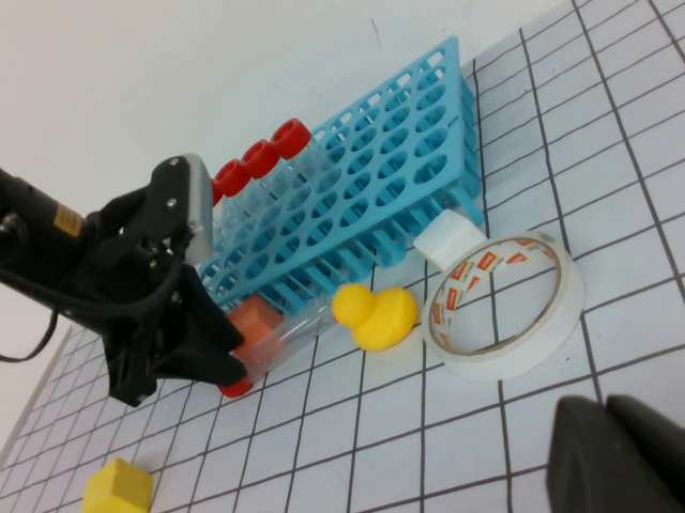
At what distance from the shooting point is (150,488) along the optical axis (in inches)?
17.57

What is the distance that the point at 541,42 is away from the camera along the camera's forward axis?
0.490 metres

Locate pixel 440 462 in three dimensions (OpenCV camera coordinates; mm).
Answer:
(50, 94, 307)

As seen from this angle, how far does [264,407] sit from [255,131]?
1.047ft

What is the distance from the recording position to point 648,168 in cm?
34.3

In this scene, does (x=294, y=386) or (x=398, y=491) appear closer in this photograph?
(x=398, y=491)

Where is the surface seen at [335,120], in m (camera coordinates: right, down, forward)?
(0.001, -0.119, 0.530)

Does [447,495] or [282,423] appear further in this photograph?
[282,423]

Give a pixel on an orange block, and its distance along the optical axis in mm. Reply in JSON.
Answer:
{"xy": [255, 319], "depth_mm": 446}

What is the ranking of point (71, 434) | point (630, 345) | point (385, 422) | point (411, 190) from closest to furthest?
point (630, 345) < point (385, 422) < point (411, 190) < point (71, 434)

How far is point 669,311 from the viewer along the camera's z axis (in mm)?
282

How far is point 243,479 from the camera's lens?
0.392m

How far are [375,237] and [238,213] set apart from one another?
13.9 cm

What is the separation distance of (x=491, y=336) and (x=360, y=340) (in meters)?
0.079

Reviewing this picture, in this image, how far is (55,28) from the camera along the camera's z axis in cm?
60.0

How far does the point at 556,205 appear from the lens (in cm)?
36.9

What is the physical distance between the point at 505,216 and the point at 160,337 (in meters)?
0.220

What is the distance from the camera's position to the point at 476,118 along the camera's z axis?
480mm
